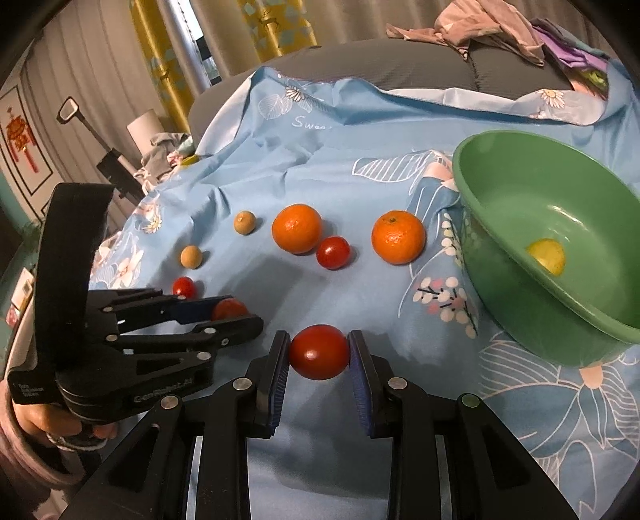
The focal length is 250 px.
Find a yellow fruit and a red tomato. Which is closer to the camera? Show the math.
Yellow fruit: pixel (245, 219), depth ≈ 25.8 cm
Red tomato: pixel (319, 353), depth ≈ 10.5 cm
Compare the depths: 10.5 < 25.8
Closer: red tomato
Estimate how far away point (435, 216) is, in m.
0.17
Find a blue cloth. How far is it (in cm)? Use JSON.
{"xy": [347, 149], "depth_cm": 34.0}
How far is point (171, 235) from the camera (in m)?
0.32
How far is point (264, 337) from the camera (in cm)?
17.6
